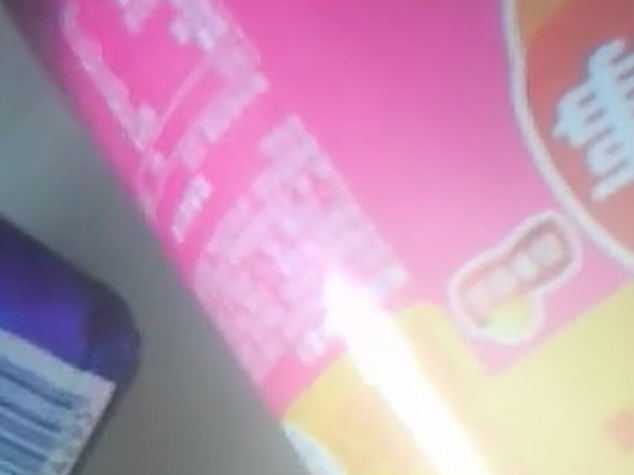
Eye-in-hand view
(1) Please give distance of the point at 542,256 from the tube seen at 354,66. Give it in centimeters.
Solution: Just about 2.0 centimetres.
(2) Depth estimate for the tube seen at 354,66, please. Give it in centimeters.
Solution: The depth is 8.4 centimetres.
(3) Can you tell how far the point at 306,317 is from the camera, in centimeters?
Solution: Around 8.8 centimetres.
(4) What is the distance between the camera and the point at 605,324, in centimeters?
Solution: 7.9 centimetres or so.
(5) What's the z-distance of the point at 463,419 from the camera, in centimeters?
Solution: Approximately 8.2 centimetres.
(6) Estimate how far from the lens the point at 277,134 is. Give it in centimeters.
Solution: 8.6 centimetres.
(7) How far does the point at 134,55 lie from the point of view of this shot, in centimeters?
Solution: The camera is 9.3 centimetres from the point at 134,55.
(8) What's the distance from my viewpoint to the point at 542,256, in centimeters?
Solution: About 8.0 centimetres from the camera.
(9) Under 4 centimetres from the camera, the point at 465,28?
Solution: no
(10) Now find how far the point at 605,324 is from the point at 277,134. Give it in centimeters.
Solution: They're about 2.9 centimetres apart.
